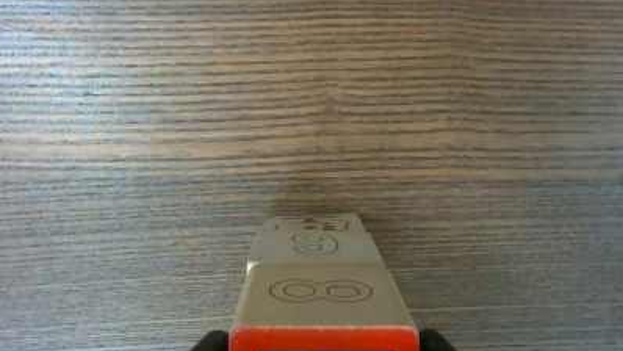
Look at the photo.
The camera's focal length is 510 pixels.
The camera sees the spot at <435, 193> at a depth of 168 millimetres.
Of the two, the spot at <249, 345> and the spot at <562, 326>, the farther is the spot at <562, 326>.
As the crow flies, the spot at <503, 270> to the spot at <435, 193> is 36 millimetres.
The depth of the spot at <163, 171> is 166 millimetres.
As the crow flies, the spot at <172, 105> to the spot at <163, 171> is 21 millimetres.
